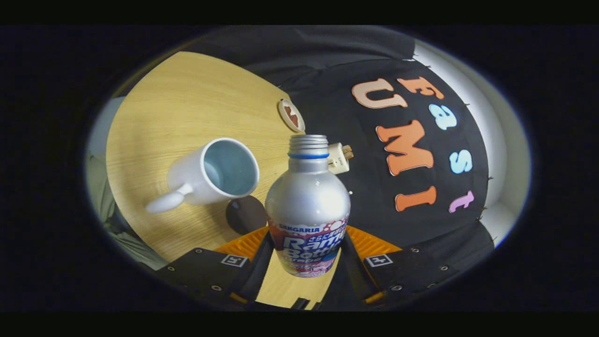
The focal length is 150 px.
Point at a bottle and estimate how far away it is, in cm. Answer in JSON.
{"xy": [307, 206], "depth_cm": 9.2}
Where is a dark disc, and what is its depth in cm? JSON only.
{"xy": [245, 214], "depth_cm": 26.0}
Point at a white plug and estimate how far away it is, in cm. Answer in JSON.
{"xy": [339, 158], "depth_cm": 61.6}
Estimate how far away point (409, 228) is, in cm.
72.2
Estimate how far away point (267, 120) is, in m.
0.49
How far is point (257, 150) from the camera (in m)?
0.38
